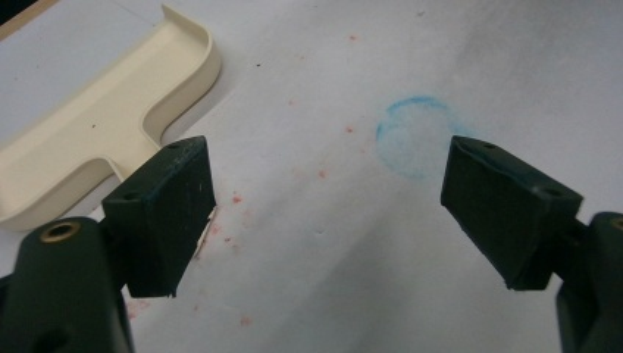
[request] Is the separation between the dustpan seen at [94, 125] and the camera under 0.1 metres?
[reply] no
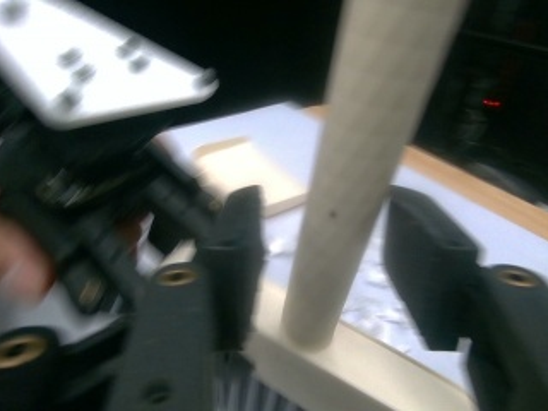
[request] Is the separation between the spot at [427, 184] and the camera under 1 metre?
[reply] yes
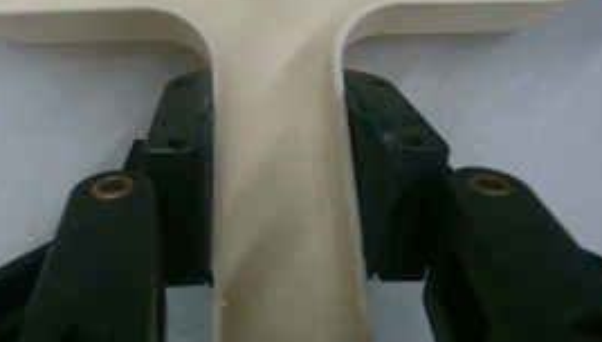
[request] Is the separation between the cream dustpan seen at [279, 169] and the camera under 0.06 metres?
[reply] no
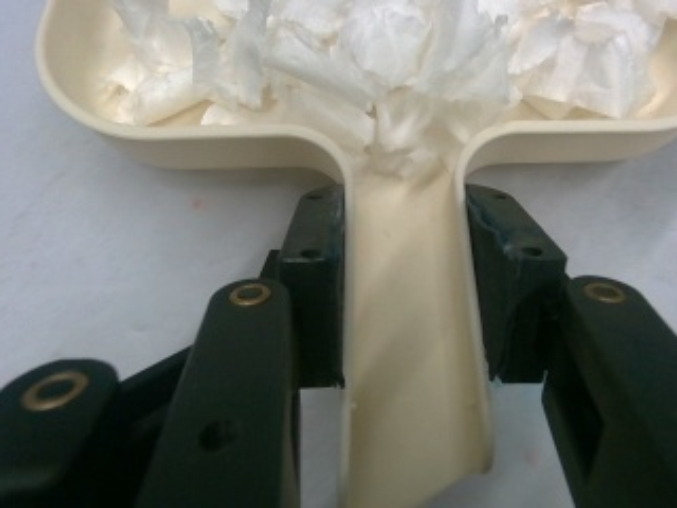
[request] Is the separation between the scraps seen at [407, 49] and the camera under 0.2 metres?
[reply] yes
